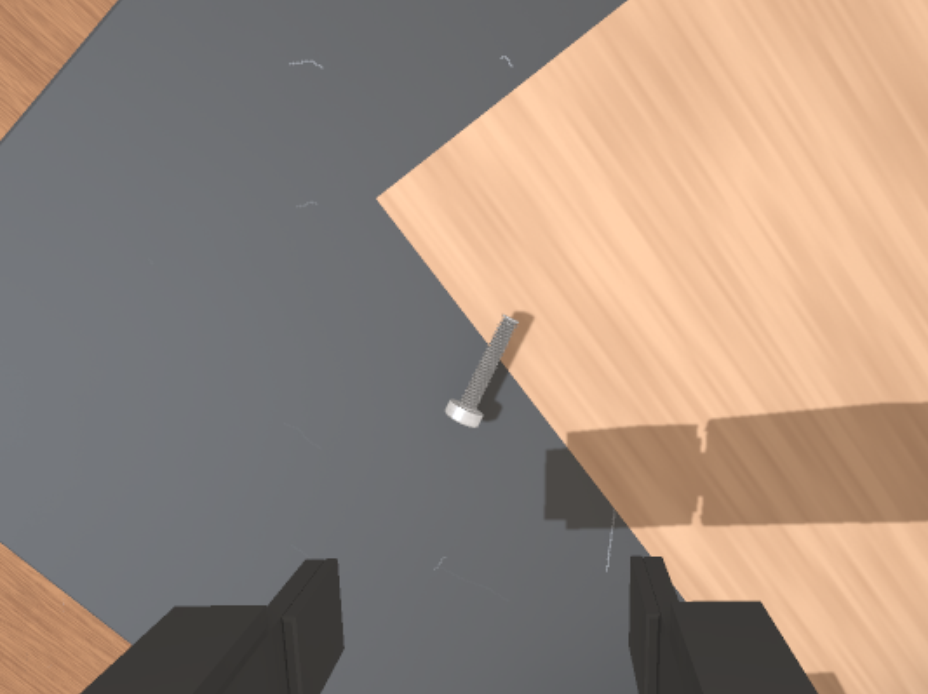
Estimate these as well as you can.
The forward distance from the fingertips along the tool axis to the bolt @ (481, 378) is 58 millimeters.
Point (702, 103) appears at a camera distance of 182 millimeters.
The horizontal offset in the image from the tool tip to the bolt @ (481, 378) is 6 millimeters left.
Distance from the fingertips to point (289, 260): 106 millimeters.
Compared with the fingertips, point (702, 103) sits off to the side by 51 millimeters right.
